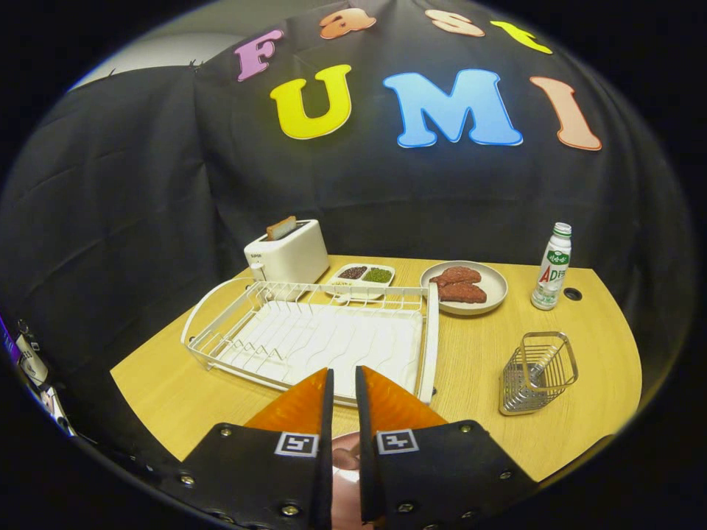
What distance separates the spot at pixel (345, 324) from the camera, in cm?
44.8 cm
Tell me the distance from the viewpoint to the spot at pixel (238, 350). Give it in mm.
411 mm
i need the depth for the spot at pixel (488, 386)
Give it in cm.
26.2 cm
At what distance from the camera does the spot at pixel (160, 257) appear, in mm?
703 mm
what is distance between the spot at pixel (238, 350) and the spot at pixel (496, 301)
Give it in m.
0.521 m
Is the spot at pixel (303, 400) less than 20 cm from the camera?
Yes
